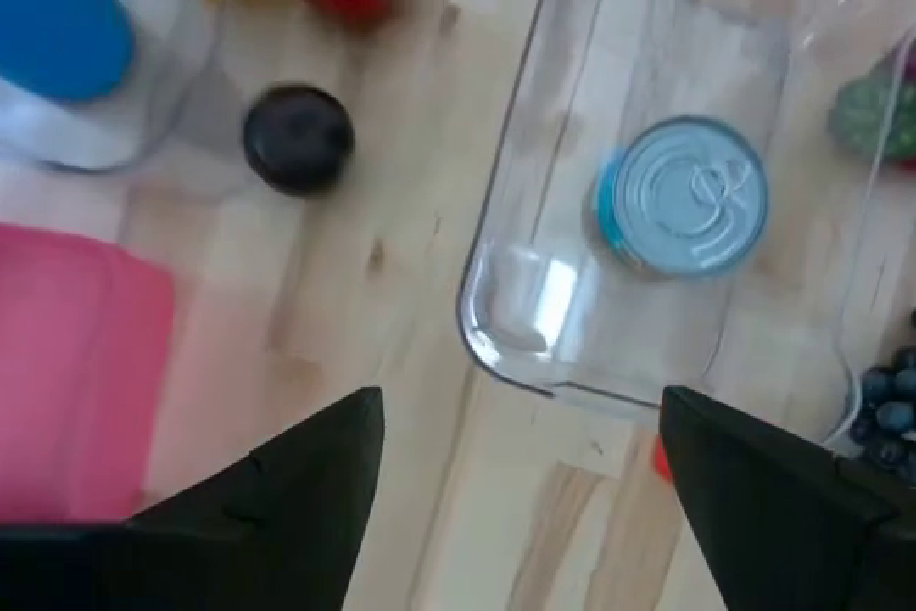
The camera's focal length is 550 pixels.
Relative to the claw's center line in the wrist camera, how far up or down is the tin can at (681, 194)?
Answer: 0.6 inches up
For alignment with the tin can at (681, 194), what lateral step should the arm take?
1: 3.9 inches left
2: 3.9 inches right
Answer: 2: 3.9 inches right
Approach-axis distance from fingertips to the tin can at (681, 194), please.
1: 4.7 inches
2: 22.1 inches
3: 7.8 inches
4: 13.1 inches
Answer: 3: 7.8 inches
